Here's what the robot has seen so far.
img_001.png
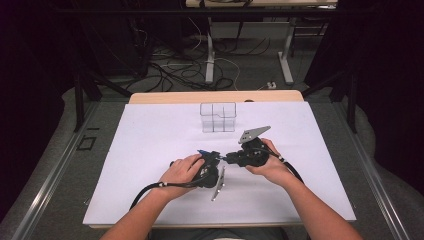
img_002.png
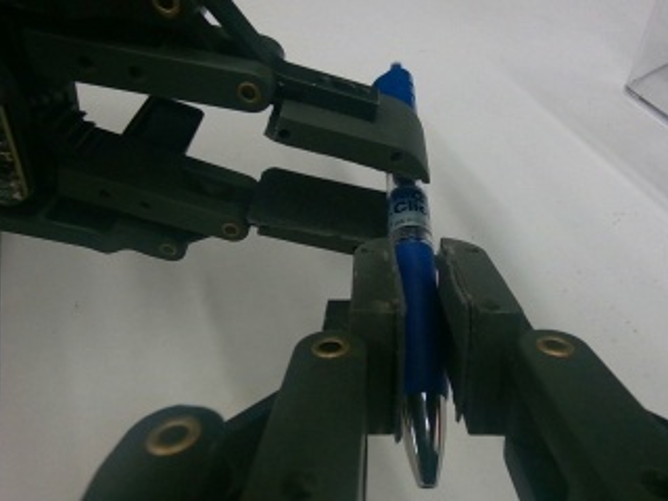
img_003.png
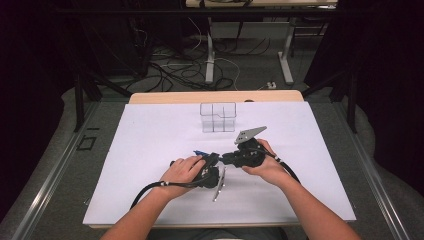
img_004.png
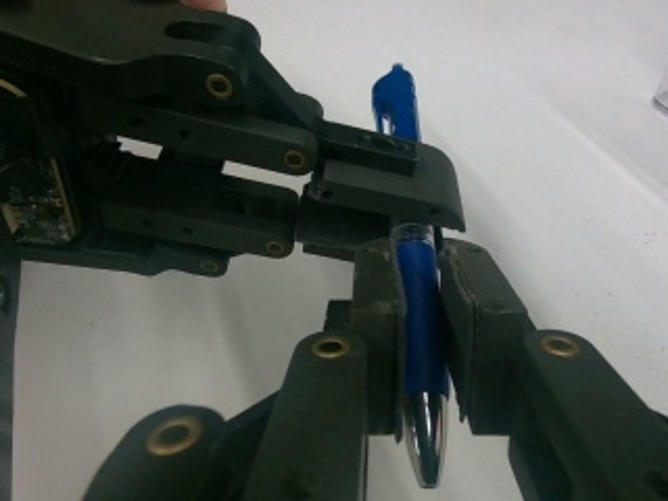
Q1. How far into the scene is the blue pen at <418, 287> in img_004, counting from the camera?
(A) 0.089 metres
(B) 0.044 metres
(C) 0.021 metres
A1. A

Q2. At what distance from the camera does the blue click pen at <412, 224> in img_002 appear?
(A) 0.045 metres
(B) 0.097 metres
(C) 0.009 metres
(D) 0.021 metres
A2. B

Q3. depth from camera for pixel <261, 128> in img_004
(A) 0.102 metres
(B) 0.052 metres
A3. A

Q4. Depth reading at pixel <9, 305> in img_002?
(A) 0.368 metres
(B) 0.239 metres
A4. B

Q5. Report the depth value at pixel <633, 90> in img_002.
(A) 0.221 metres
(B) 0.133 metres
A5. A

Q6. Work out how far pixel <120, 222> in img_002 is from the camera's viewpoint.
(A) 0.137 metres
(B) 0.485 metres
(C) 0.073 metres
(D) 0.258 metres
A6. A

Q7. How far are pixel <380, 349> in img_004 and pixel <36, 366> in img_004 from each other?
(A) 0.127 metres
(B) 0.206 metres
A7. B

